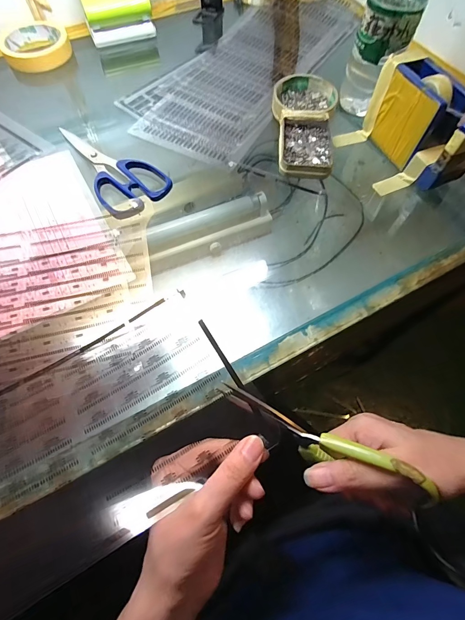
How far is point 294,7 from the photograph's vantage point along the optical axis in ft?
1.820

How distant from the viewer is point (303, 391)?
1.062 metres

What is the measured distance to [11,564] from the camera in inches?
14.88

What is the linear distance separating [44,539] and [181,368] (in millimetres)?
351

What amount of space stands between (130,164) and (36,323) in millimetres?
210

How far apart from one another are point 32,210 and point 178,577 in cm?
36.9

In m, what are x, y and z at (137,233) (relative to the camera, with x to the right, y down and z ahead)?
(-0.097, -0.079, 0.332)

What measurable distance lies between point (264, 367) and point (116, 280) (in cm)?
16.7

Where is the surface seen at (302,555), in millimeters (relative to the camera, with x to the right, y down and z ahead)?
(74, 258, 336)

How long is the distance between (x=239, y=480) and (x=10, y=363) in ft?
0.722

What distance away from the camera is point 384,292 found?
323 millimetres

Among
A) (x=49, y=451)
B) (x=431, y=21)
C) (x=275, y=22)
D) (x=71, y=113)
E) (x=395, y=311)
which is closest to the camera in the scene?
(x=49, y=451)

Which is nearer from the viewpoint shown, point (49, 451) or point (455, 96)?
point (49, 451)

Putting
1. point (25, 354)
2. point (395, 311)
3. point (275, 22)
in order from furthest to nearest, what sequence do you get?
point (395, 311), point (275, 22), point (25, 354)

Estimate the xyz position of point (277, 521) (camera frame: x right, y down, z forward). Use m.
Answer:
(0.054, 0.252, 0.382)

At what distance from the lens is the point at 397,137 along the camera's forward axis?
37.7cm

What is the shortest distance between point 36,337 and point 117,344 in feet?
0.244

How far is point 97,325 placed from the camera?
29.6cm

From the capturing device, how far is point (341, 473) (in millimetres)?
219

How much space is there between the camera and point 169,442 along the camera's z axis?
372 millimetres

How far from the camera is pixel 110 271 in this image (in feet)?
1.047

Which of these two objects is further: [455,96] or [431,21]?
[431,21]

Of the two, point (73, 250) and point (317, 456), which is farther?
point (73, 250)
